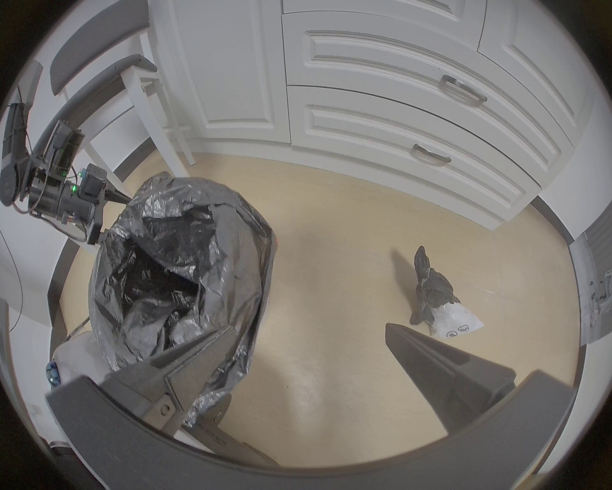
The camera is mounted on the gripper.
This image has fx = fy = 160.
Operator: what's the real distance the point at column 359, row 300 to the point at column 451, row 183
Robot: 43 cm
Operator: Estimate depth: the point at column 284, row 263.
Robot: 38 cm
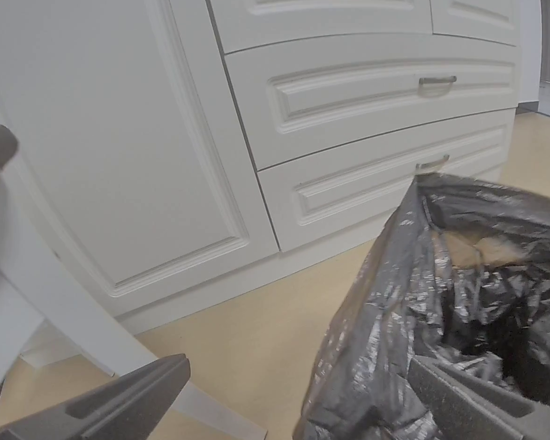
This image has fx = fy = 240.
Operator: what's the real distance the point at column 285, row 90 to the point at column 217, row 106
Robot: 10 cm
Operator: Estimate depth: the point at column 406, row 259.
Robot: 14 cm
